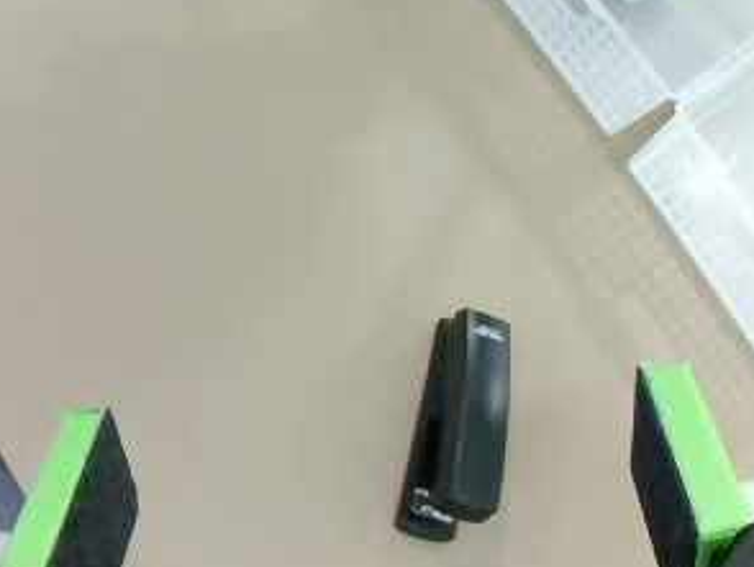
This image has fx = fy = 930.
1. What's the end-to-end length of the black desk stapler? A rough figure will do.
0.12m, roughly.
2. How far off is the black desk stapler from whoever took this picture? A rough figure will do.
That's 0.42m.
